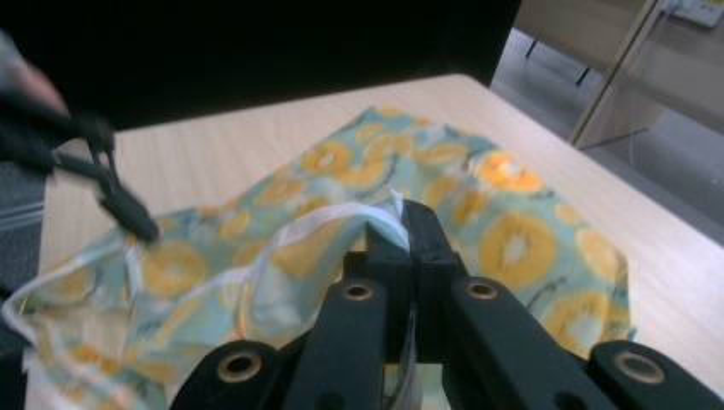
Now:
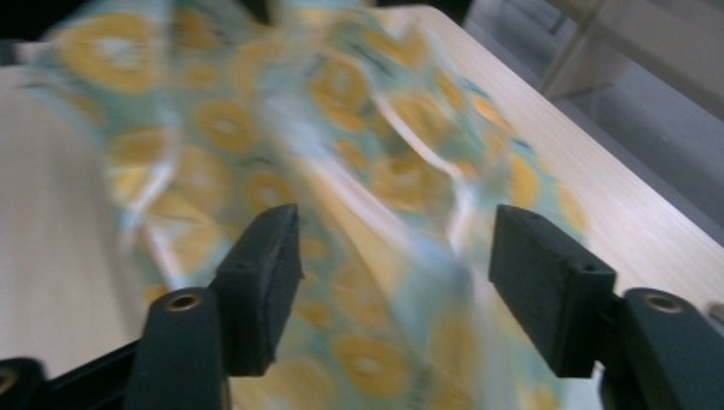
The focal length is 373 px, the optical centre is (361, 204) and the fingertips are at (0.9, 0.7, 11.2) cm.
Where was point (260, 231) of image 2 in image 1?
[373, 306]
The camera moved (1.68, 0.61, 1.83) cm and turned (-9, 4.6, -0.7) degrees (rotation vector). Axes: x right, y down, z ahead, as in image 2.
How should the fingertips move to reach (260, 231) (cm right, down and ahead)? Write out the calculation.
Same point in image 1: (373, 306)
Lens distortion: small
Without the rotation = (373, 306) rotated by (9, -4.6, 0.7) degrees = (342, 245)
Shift in x = 342 - 260 = 82 px
Pixels from centre = 342 - 361 = -19 px
Depth = (focal length * move right - pixels from centre * move ahead) / shift = (373 * 1.68 - (-19) * 1.83) / 82 = (626.64 - (-34.77)) / 82 = 661.41 / 82 = 8.1 cm
Right of the camera = (x - centre x) * depth / focal length = (260 - 361) * 8.1 / 373 = -2.2 cm
Down from the camera = (y - centre y) * depth / focal length = (231 - 204) * 8.1 / 373 = 0.6 cm
From the fingertips = (right, down, depth) - fingertips = (-2.2, 0.6, 8.1) - (0.9, 0.7, 11.2) = (-3.1, -0.1, -3.1) cm
Is that point where the fingertips would close? maybe
